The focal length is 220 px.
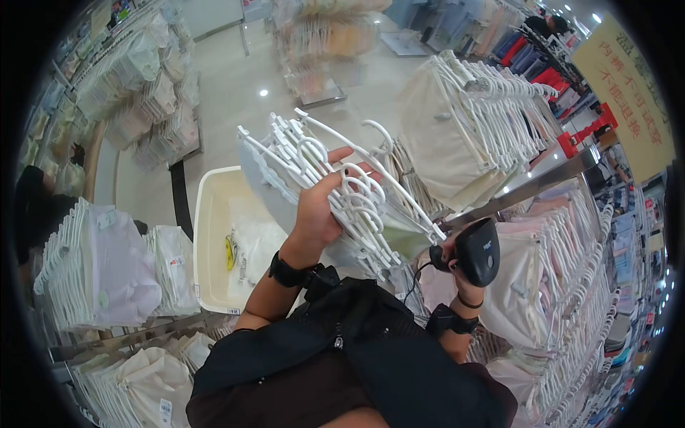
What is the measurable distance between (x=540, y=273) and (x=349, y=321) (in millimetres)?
414

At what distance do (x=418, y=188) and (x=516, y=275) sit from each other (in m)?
0.392

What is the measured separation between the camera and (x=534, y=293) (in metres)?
0.302

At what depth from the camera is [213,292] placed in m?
0.709

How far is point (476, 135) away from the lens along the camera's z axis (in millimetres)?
359

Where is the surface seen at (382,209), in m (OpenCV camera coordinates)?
(0.049, -0.008, 0.312)

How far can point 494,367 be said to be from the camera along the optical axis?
0.392 metres

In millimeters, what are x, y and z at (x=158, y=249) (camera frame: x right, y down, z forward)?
(-657, 119, 538)

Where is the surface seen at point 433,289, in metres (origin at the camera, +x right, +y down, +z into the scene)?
(0.326, 0.286, 0.765)

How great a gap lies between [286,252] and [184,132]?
1.512 m

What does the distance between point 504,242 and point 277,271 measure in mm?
417

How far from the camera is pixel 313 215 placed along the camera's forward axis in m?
0.260

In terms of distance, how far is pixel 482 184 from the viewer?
369 mm

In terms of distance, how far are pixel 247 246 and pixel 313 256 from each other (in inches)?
31.69

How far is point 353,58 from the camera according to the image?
1202mm

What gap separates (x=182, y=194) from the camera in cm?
147.5

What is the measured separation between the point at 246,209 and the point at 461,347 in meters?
0.995

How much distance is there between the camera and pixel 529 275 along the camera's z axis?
312 mm
